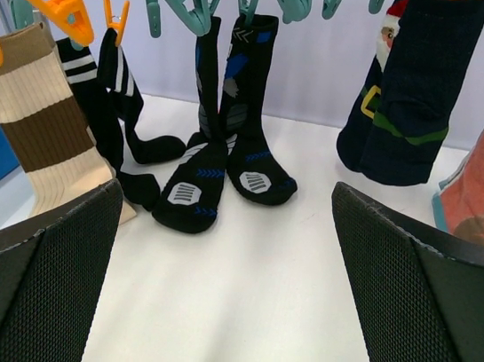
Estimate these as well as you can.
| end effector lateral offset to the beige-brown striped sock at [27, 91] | 19.6cm left |
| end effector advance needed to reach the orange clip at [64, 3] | 9.3cm |
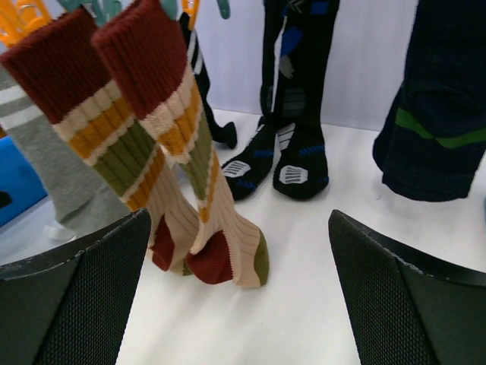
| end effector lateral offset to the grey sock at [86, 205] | 16.7cm left |
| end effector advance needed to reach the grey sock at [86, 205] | 10.2cm |
